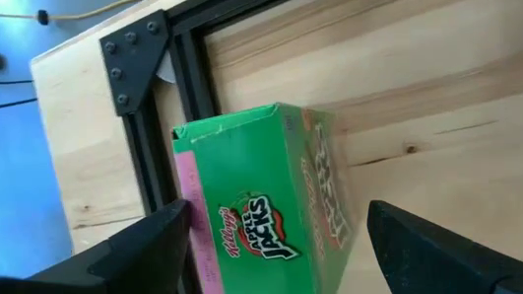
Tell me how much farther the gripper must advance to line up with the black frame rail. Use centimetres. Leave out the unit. 14.4
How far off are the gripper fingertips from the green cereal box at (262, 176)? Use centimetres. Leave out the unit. 2.1
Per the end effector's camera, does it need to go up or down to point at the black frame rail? up
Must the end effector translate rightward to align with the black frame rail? No
